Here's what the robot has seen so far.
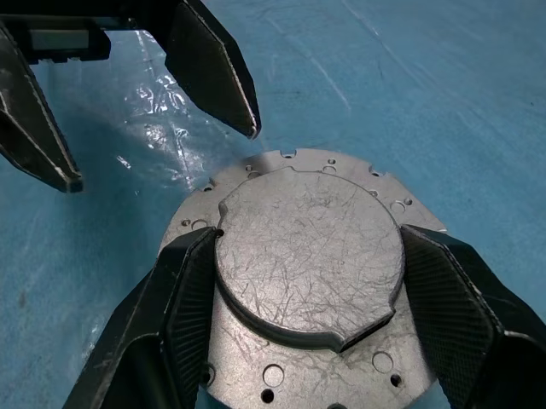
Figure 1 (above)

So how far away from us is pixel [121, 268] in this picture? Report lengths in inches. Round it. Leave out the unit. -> 6
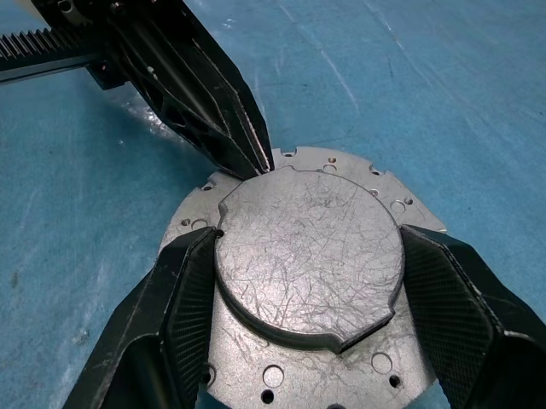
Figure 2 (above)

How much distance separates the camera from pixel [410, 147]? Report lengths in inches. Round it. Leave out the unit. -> 7
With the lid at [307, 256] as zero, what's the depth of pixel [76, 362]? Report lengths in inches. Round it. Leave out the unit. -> 1
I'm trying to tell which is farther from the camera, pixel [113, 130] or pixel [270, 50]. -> pixel [270, 50]
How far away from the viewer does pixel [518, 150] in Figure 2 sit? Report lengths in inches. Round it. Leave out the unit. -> 7
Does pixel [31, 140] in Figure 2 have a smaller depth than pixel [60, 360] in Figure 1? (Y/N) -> N
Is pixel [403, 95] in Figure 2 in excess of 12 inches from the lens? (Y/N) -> N
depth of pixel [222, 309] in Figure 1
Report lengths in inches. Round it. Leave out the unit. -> 4
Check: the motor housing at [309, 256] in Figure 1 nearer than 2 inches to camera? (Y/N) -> N
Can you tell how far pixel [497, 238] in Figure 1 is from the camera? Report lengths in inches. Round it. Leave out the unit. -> 6
